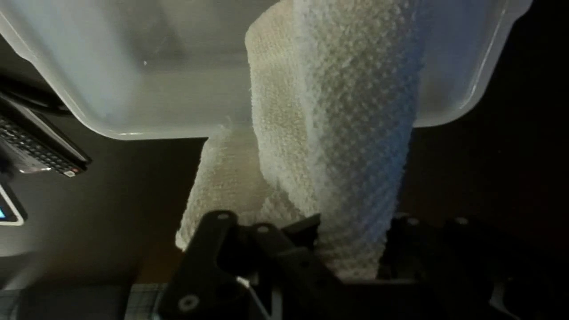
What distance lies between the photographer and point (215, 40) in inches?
13.56

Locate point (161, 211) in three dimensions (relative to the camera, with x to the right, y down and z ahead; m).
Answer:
(-0.253, 0.102, 0.659)

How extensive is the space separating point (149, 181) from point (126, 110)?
263 millimetres

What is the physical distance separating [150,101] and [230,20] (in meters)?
0.120

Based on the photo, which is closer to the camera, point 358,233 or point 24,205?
point 358,233

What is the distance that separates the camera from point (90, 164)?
544 mm

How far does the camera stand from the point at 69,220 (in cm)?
71.9

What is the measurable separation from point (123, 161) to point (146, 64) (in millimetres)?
224

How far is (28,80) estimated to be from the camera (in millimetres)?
415

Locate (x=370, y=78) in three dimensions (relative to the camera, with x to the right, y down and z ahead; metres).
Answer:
(0.033, -0.033, 0.128)

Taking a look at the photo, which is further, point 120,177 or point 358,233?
point 120,177

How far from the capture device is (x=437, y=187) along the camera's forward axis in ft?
1.720

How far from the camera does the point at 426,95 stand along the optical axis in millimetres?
286

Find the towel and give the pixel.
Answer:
(355,120)

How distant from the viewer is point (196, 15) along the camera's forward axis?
325 millimetres

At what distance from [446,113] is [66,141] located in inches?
20.59

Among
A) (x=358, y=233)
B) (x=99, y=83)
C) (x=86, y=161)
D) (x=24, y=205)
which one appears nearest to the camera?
(x=358, y=233)

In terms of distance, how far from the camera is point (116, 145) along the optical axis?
1.649 ft
